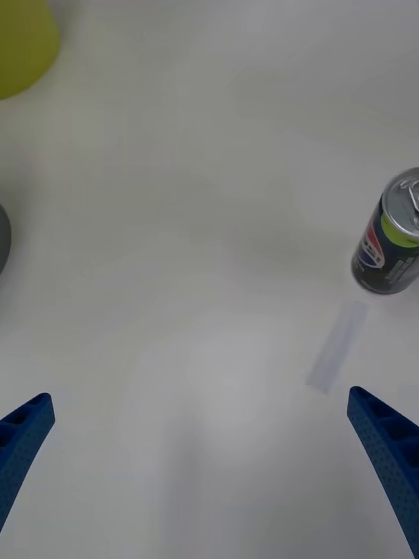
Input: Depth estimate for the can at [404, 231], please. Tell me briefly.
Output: Estimated at 23.9 cm.
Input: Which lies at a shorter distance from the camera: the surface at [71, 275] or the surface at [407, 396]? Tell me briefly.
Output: Closer: the surface at [407, 396]
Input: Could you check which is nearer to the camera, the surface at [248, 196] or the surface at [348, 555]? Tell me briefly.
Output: The surface at [348, 555], by the look of it.
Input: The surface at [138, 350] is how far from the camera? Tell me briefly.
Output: Looks like 33.8 cm.
